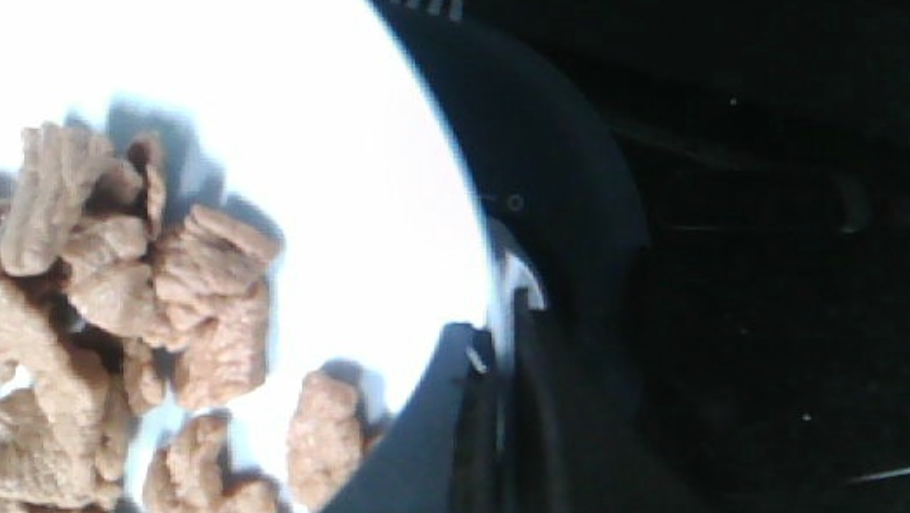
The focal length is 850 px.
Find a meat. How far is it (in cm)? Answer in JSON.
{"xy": [323, 435], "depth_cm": 13.5}
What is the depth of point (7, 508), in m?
0.15
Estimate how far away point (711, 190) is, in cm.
16.9
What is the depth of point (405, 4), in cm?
19.1
